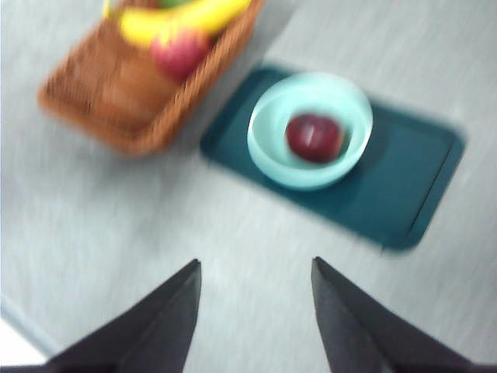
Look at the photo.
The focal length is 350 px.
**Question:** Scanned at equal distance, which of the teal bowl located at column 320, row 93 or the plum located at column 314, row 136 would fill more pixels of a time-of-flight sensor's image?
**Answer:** the teal bowl

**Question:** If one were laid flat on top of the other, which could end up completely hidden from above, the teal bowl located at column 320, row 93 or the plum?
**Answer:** the plum

